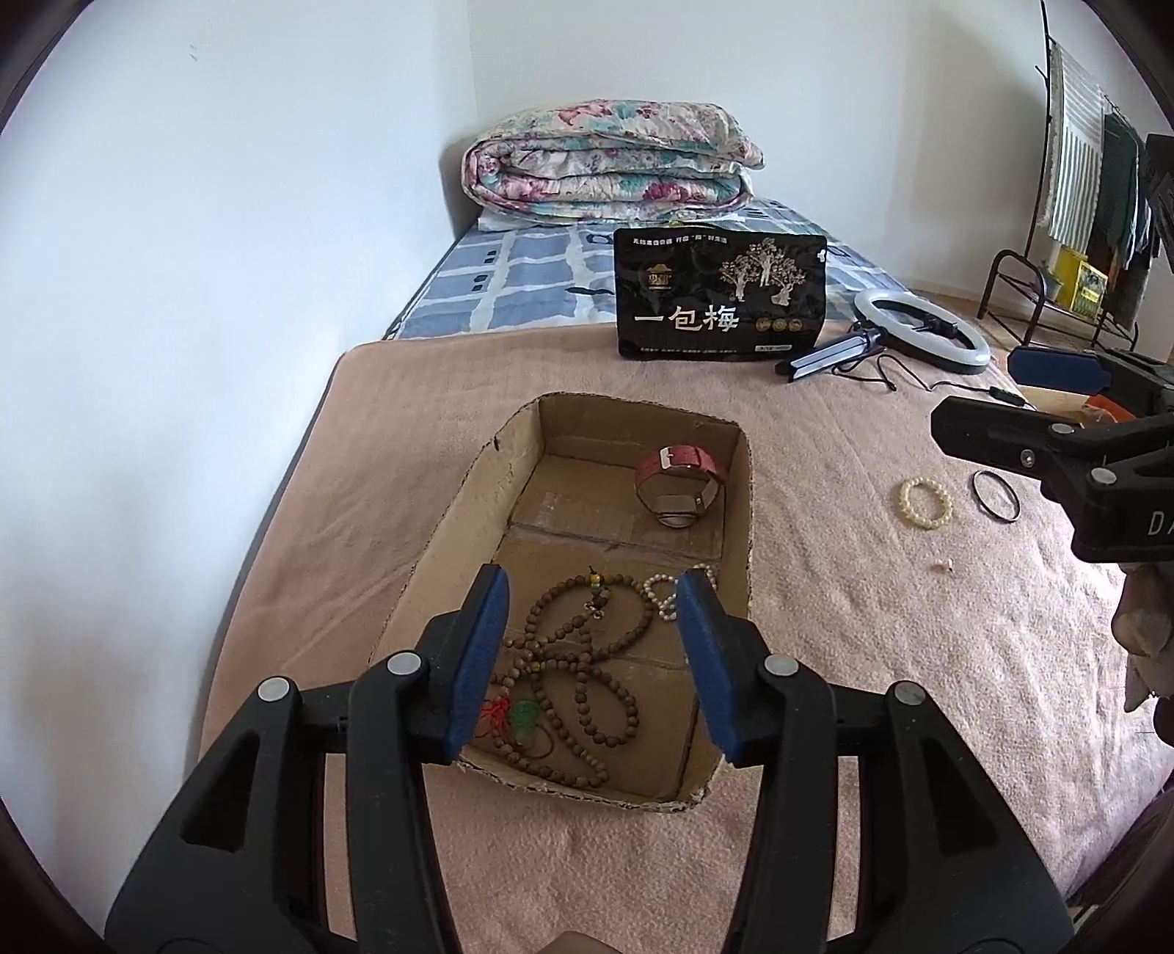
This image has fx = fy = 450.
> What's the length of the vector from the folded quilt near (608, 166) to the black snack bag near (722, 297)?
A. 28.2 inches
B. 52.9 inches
A
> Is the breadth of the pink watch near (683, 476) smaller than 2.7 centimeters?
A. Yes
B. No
B
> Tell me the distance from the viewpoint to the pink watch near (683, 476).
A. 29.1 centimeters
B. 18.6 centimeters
A
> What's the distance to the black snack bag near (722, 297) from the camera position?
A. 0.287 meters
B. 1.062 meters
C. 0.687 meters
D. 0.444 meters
D
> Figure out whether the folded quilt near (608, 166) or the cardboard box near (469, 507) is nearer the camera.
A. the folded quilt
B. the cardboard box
B
